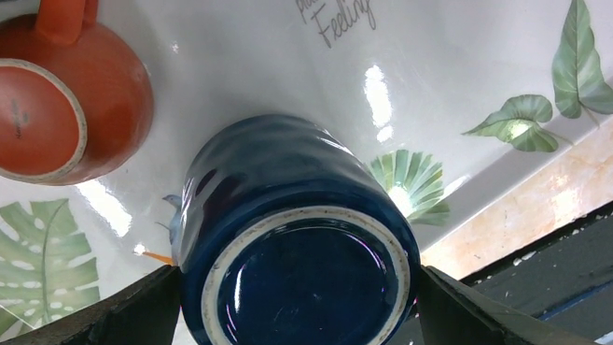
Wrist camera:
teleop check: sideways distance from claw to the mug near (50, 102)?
Left by 75 mm
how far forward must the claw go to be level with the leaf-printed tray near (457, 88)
106 mm
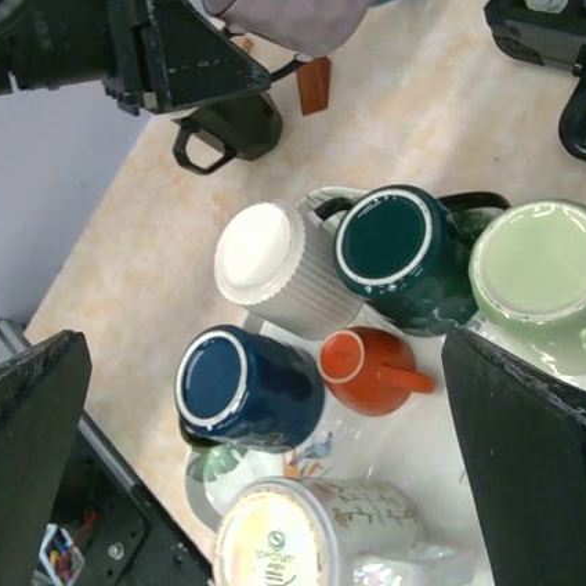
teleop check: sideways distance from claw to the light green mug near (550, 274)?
Right by 150 mm
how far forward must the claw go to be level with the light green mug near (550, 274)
121 mm
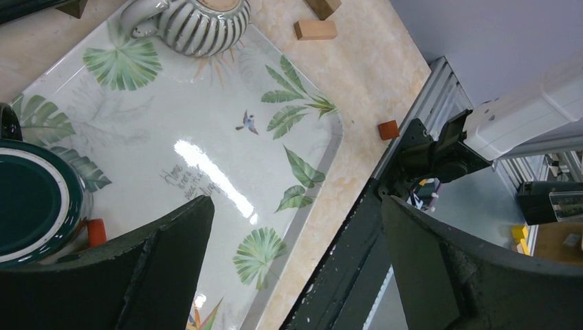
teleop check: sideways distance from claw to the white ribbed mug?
Left by 94 mm
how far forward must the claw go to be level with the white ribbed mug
205 mm
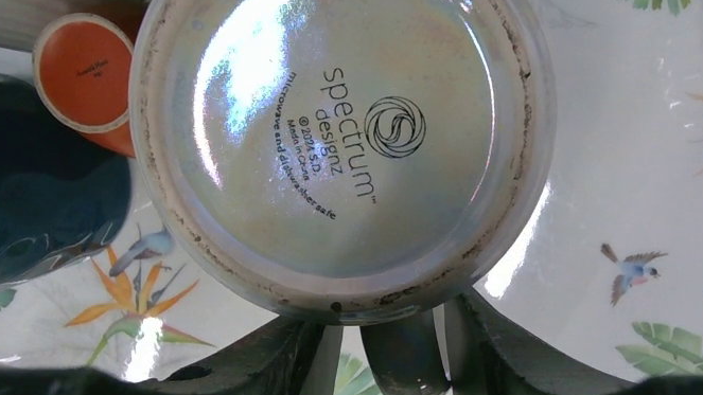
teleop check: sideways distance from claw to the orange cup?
Left by 99 mm
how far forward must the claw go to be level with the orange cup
57 mm
